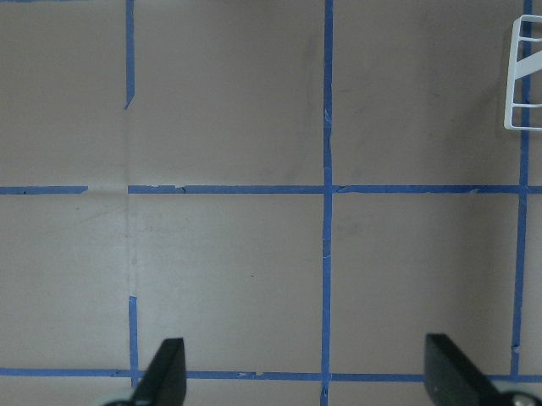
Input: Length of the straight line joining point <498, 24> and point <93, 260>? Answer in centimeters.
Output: 57.7 centimeters
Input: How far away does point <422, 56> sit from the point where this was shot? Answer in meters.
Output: 0.474 meters.
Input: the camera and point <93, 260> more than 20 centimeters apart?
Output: yes
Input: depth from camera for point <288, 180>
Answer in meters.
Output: Approximately 0.488 meters.
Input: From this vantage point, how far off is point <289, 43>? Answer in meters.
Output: It's about 0.478 meters away.
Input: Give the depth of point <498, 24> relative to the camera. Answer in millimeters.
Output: 468 millimeters or so.
